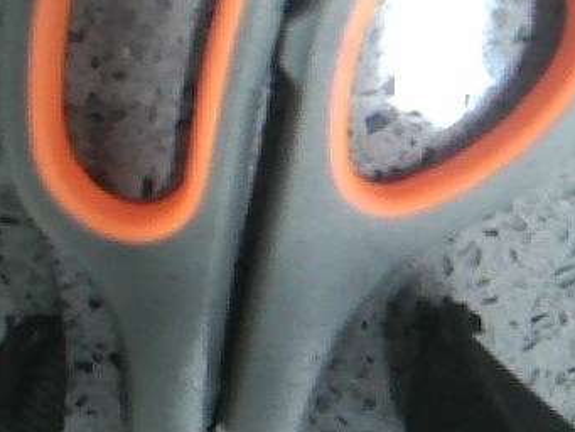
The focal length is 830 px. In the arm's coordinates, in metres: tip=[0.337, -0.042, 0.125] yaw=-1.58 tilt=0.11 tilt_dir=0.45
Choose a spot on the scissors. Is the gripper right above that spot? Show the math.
Scissors: at (226, 345)
Spot straight below the gripper: (238, 364)
Offset right in the picture ≈ -0.002 m
Offset up in the picture ≈ 0.003 m
Picture right, in the arm's axes = (cos(yaw), sin(yaw)) = (cos(-1.58), sin(-1.58)) = (-0.009, -1.000)
Picture up, in the arm's axes = (-sin(yaw), cos(yaw)) = (1.000, -0.009)
Move = offset right * picture right + offset up * picture up = -0.002 * (-0.009, -1.000) + 0.003 * (1.000, -0.009) = (0.003, 0.002) m
Goal = tip + move = (0.337, -0.042) + (0.003, 0.002) = (0.340, -0.040) m
Distance to move = sqrt(0.003^2 + 0.002^2) = 0.004 m
Lined up (within 0.02 m)? 0.004 < 0.02, so yes
